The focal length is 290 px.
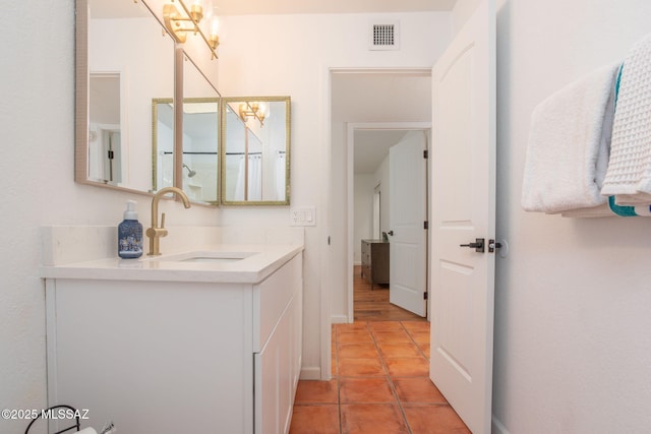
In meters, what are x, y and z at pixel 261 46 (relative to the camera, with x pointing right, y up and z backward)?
(-0.42, 1.12, -1.92)

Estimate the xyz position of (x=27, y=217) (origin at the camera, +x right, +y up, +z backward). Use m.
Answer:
(-0.75, 0.00, -0.74)

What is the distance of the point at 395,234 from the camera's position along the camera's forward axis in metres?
3.81

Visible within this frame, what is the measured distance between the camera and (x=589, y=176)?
0.74 meters

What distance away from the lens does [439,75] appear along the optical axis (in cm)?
177

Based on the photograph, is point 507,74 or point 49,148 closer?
point 49,148

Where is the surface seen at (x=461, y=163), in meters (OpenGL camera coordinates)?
(0.71, 0.28, -1.54)

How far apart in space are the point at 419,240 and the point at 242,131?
90.4 inches

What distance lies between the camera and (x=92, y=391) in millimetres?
765

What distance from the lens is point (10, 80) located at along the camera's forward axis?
27.4 inches

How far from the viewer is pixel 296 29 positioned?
1915mm

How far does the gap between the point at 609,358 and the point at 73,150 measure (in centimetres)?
168

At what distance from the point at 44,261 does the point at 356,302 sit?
3.51m

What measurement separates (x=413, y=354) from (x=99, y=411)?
2.08 m

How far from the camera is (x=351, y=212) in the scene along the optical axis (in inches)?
122

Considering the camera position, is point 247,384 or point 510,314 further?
point 510,314

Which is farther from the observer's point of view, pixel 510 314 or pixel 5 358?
pixel 510 314

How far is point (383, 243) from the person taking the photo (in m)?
4.89

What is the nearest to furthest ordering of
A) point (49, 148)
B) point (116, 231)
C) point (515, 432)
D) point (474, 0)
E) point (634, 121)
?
point (634, 121)
point (49, 148)
point (116, 231)
point (515, 432)
point (474, 0)

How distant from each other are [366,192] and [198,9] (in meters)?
7.43

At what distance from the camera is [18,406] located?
2.34 ft

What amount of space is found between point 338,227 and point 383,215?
306 centimetres

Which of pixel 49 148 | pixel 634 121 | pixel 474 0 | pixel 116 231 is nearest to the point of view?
pixel 634 121
